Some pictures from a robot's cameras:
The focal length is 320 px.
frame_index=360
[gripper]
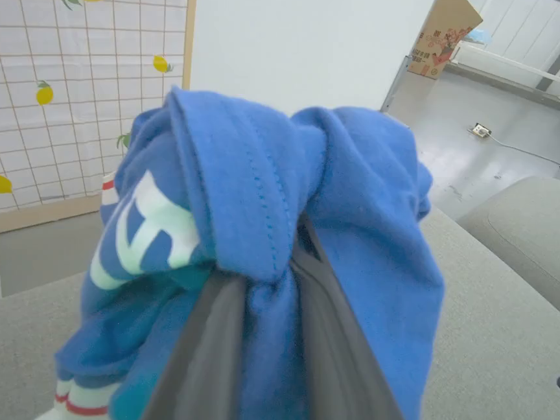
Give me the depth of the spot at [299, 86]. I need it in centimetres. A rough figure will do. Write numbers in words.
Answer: one hundred seventeen centimetres
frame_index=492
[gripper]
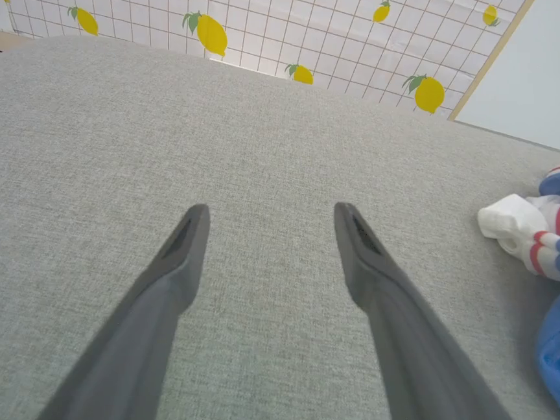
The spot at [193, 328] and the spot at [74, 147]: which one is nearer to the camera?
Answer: the spot at [193, 328]
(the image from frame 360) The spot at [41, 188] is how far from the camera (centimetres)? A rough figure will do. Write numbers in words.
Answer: seventy centimetres
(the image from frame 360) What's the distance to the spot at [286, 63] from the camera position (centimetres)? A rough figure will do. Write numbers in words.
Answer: one hundred seven centimetres
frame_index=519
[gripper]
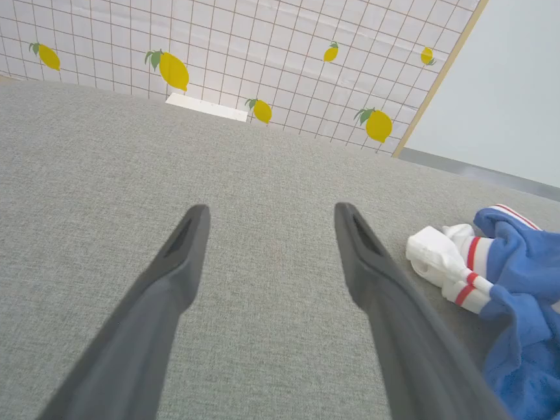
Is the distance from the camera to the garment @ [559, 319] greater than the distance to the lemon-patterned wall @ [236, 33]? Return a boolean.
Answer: false
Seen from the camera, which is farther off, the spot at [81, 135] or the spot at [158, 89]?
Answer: the spot at [158, 89]
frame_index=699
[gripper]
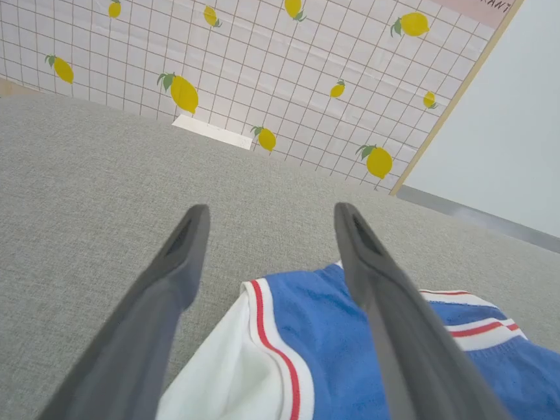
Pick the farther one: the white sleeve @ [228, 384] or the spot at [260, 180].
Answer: the spot at [260, 180]
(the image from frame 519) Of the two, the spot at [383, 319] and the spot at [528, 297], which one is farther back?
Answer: the spot at [528, 297]
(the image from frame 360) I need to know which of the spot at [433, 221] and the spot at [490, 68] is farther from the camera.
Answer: the spot at [490, 68]
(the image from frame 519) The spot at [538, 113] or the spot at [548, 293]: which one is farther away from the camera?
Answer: the spot at [538, 113]
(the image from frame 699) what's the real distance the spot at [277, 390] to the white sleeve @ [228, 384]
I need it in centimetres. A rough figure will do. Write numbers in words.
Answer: three centimetres
